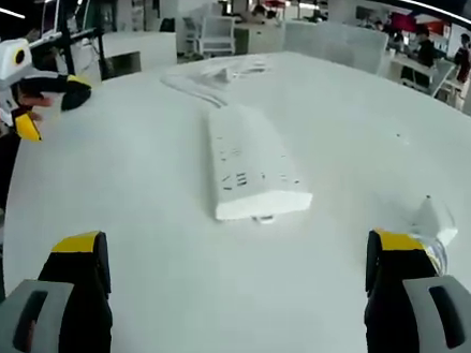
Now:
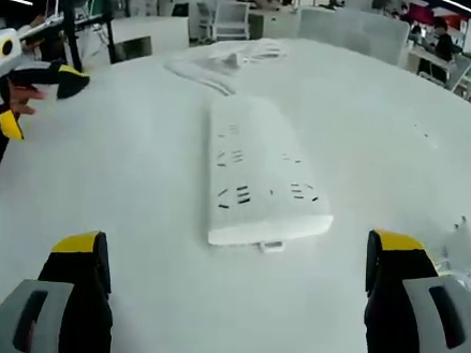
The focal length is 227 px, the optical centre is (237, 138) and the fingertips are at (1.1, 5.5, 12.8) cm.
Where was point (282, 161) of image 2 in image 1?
[271, 161]
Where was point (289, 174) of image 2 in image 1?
[277, 171]
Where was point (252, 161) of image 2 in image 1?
[244, 162]
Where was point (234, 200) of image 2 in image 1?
[229, 196]
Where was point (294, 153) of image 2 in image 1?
[281, 153]
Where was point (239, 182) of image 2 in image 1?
[234, 180]
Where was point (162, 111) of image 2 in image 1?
[163, 121]
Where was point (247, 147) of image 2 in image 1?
[240, 150]
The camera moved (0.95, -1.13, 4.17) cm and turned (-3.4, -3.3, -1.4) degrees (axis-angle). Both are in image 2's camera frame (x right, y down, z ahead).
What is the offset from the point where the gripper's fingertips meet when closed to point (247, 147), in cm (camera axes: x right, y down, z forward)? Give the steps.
Same point in image 1: (240, 150)
Lens distortion: too large to triangulate
Depth ≈ 20.9 cm
Right of the camera = (x − centre x) × depth ÷ focal length = (247 − 237) × 20.9 ÷ 227 = 0.9 cm
Down from the camera = (y − centre y) × depth ÷ focal length = (147 − 138) × 20.9 ÷ 227 = 0.8 cm
From the fingertips = (right, down, depth) − fingertips = (0.9, 0.8, 20.9) − (1.1, 5.5, 12.8) = (-0.2, -4.7, 8.1) cm
Between the fingers? no
